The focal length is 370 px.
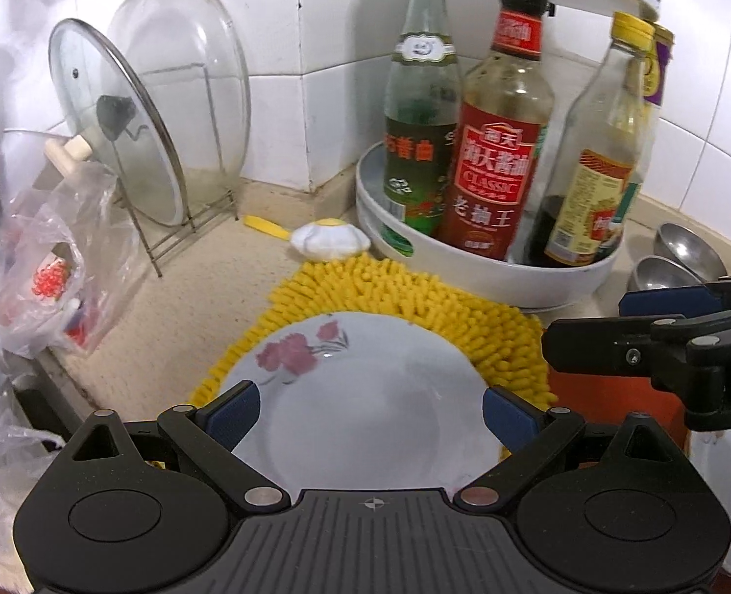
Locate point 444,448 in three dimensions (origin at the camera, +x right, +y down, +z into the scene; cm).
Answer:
(4.7, 9.0, 20.0)

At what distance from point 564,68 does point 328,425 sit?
0.508 metres

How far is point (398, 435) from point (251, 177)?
0.321m

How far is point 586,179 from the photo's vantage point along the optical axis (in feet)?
0.722

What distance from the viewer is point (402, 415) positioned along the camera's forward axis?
0.219 m

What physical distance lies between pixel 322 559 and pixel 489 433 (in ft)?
0.598

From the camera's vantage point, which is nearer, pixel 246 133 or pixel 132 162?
pixel 132 162

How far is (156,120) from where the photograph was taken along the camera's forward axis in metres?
0.213

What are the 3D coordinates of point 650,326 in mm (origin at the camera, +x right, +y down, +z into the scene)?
(85, 8, 84)

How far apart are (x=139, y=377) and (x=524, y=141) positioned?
33.4 centimetres

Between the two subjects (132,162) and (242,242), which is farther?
(242,242)

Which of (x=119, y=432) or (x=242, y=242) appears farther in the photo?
(x=242, y=242)

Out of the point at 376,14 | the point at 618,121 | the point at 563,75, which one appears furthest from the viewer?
the point at 563,75

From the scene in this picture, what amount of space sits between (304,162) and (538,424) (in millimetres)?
327

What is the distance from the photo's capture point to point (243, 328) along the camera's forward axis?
29.2 cm

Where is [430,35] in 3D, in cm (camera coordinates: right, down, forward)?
(4.5, -18.5, 20.7)

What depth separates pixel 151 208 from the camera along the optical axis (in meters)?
0.316

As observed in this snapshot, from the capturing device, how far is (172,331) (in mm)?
288

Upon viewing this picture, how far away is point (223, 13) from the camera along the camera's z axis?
23.4 centimetres

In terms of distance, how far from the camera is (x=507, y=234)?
26.0cm

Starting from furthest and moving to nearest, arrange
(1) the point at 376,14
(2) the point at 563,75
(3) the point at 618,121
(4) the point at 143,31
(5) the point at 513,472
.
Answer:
(2) the point at 563,75
(1) the point at 376,14
(4) the point at 143,31
(3) the point at 618,121
(5) the point at 513,472

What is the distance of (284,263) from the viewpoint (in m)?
0.350

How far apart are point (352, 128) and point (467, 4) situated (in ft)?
0.868
